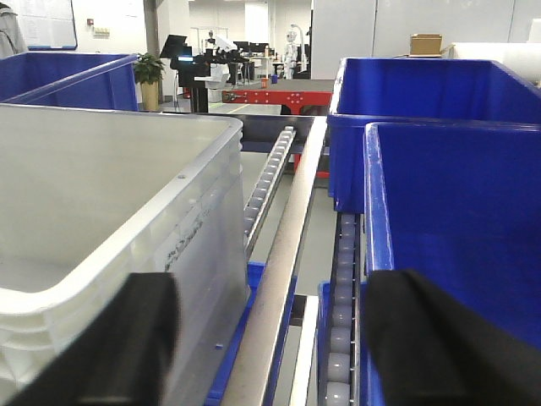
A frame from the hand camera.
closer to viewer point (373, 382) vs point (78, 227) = point (373, 382)
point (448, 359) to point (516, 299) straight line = 20.6 in
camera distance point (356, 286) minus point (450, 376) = 19.0 in
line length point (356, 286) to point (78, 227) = 14.7 in
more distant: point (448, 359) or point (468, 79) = point (468, 79)
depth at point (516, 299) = 20.4 in
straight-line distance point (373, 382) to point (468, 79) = 38.8 in
